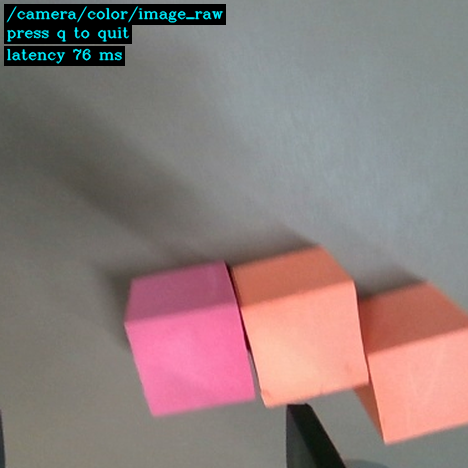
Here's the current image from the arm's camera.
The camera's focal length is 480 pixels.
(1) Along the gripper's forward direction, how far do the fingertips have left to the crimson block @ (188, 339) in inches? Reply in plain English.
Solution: Approximately 3.5 inches.
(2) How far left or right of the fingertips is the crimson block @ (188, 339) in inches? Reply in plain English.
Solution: Something like 0.7 inches to the right.
